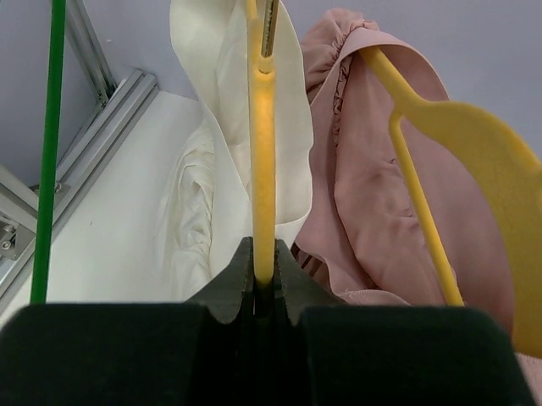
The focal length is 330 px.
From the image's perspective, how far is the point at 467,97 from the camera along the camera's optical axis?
47.5 cm

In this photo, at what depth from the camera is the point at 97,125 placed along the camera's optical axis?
55.0cm

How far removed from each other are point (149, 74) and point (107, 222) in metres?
0.287

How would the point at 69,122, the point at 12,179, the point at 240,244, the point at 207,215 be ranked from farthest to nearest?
the point at 69,122
the point at 12,179
the point at 207,215
the point at 240,244

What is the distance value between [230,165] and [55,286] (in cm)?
43.2

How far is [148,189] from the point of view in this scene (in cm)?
54.1

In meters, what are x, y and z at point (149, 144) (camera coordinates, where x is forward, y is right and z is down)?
(0.580, -0.216, -0.109)

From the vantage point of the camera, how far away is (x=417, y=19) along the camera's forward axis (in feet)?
1.309

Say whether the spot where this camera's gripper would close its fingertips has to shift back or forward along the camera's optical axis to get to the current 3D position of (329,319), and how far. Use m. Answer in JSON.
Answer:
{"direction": "back", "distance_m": 0.110}

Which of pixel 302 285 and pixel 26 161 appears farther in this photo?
pixel 26 161

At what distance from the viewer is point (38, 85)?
471 mm

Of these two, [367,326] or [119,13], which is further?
[119,13]

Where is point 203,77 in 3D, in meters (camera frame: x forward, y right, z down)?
(0.173, -0.036, -0.068)

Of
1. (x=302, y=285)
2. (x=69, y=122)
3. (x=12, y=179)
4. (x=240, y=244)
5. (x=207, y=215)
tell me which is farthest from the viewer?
(x=69, y=122)

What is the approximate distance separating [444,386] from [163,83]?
67.3 cm

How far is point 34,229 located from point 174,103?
324 mm

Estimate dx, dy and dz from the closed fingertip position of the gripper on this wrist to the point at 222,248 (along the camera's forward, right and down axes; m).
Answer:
(0.015, -0.023, 0.002)

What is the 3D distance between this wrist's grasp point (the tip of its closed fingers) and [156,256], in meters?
0.390

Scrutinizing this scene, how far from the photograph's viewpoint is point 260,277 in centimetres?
10.5

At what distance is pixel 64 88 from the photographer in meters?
0.526

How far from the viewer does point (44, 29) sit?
0.454 meters

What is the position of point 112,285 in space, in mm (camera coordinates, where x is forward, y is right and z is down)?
(469, -229, 114)

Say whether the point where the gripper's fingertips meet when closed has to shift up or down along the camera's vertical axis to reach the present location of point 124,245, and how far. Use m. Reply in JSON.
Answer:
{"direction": "down", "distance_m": 0.041}

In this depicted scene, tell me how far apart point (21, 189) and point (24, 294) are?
158mm

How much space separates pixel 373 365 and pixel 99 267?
52.2 cm

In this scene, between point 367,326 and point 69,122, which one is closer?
point 367,326

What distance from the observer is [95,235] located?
496mm
